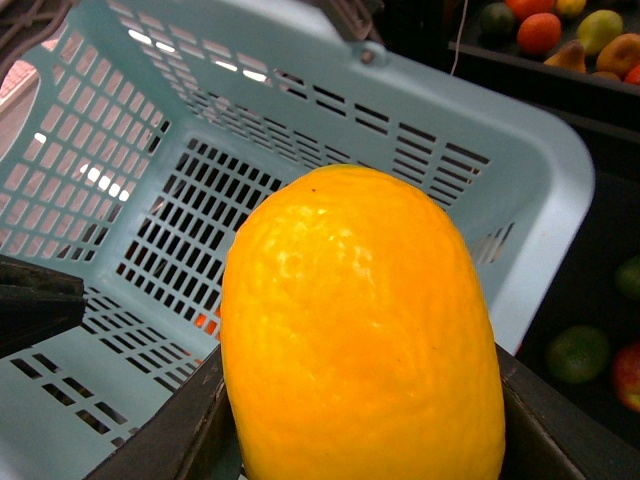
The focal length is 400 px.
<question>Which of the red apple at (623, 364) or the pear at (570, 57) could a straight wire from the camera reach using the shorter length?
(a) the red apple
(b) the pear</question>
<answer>(a)</answer>
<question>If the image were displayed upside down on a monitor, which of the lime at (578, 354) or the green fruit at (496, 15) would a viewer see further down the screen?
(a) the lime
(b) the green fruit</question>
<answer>(b)</answer>
